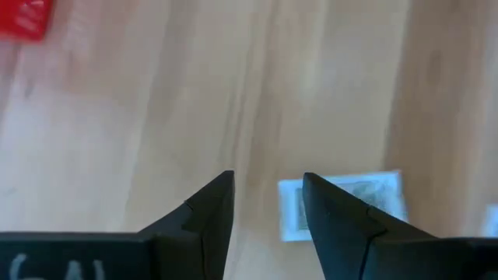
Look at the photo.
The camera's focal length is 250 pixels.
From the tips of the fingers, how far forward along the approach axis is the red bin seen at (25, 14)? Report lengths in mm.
58
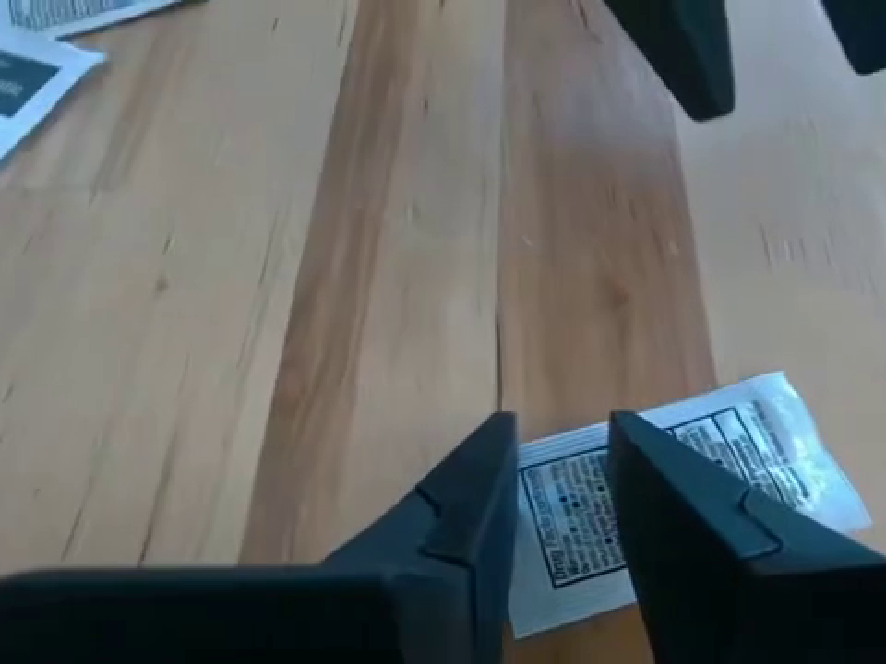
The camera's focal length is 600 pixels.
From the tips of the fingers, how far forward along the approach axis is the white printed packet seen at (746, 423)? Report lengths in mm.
8
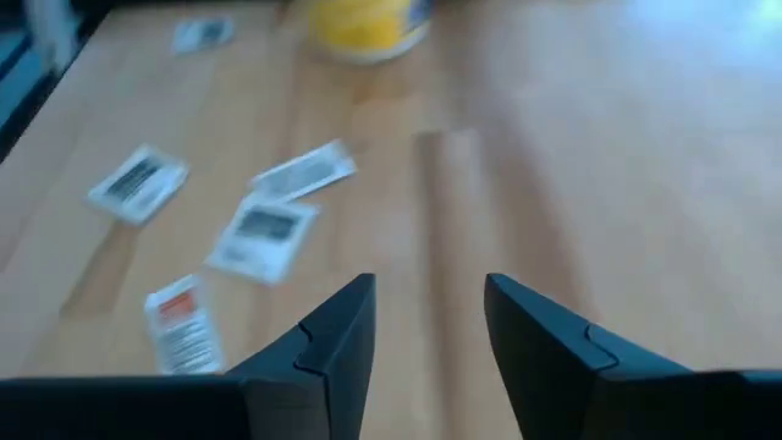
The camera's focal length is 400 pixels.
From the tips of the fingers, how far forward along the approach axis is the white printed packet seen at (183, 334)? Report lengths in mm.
82
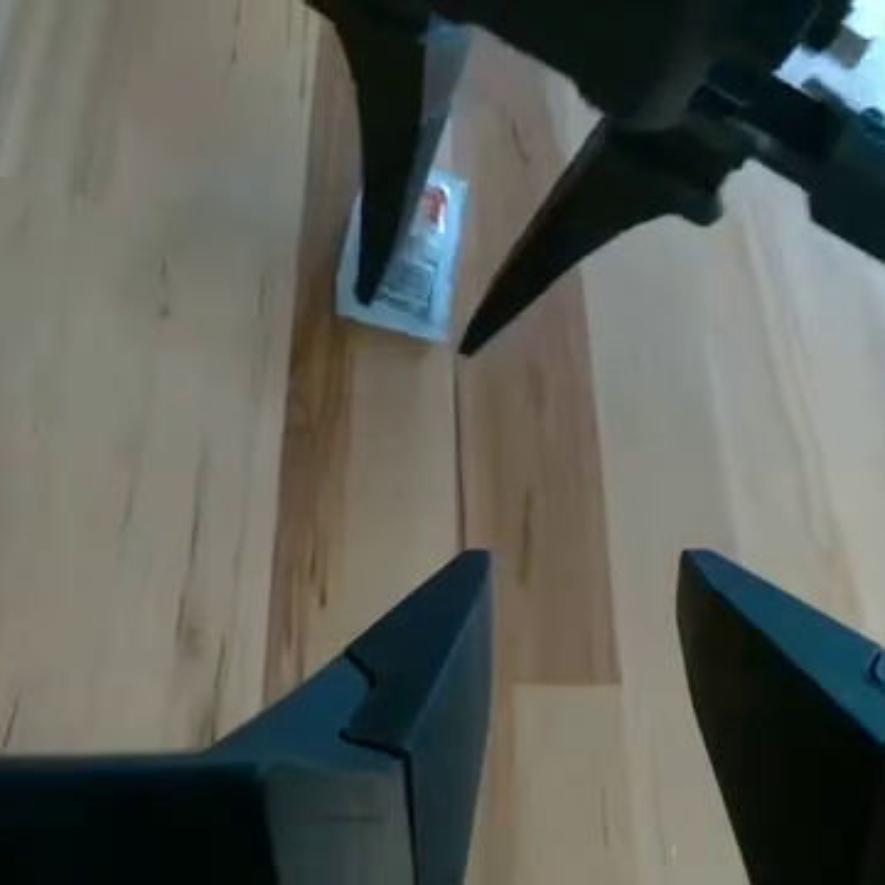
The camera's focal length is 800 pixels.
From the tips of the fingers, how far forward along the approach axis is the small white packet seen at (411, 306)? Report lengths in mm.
127
